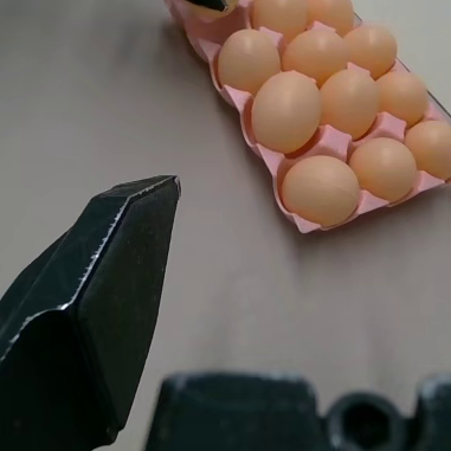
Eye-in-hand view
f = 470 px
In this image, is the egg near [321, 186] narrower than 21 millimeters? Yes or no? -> No.
